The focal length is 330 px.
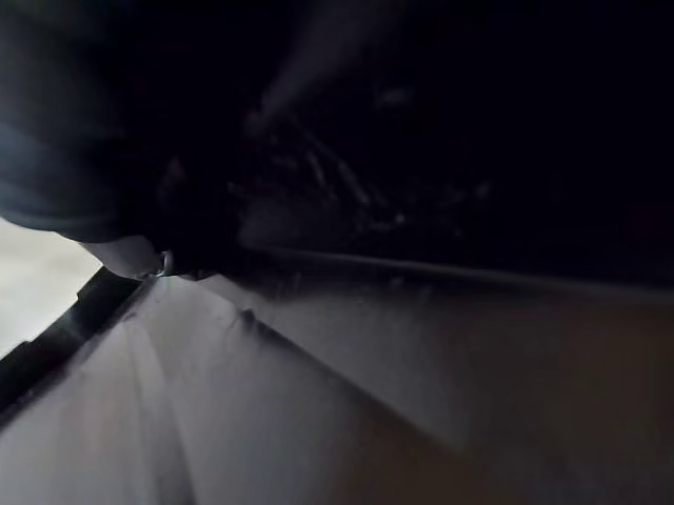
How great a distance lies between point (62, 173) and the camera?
0.062 meters

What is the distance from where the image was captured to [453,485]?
0.062m

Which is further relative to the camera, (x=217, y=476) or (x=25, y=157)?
(x=217, y=476)

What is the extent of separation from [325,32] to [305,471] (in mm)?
95

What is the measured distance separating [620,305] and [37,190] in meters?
0.093

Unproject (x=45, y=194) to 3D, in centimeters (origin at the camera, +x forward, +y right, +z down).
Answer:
(6.3, -5.2, -1.4)

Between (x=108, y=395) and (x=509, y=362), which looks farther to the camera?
(x=108, y=395)

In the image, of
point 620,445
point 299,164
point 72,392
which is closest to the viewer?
point 620,445

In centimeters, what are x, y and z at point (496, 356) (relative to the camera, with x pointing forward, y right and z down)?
(4.7, 2.5, 1.2)

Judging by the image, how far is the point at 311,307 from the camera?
8.2 cm

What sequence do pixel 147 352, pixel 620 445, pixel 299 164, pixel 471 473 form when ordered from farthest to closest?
pixel 147 352
pixel 299 164
pixel 471 473
pixel 620 445

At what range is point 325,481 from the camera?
0.076m

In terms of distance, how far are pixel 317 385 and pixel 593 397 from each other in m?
0.051

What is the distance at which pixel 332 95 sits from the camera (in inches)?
2.68

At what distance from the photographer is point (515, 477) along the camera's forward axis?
43mm

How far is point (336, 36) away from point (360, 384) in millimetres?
65

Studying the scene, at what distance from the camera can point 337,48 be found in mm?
62

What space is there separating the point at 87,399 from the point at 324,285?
0.469 ft

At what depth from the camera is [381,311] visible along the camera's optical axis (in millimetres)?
66

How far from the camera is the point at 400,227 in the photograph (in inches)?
2.63

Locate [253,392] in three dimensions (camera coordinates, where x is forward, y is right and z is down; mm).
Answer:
(99, -20, 37)

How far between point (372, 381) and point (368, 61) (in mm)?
60

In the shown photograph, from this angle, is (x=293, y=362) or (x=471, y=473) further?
(x=293, y=362)
